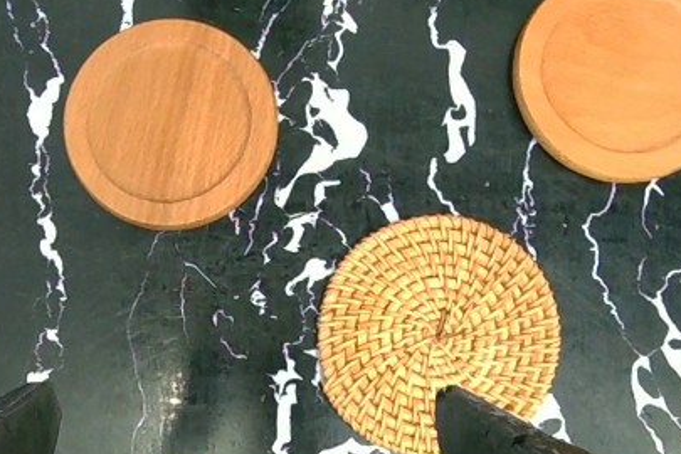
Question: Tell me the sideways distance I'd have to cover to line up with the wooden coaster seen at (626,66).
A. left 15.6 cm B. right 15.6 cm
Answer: B.

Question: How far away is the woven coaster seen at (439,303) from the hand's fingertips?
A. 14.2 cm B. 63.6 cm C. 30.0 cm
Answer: A.

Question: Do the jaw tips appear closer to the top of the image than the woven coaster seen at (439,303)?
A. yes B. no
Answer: B.

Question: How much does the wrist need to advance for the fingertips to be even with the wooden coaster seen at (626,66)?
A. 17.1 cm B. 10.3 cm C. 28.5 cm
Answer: A.

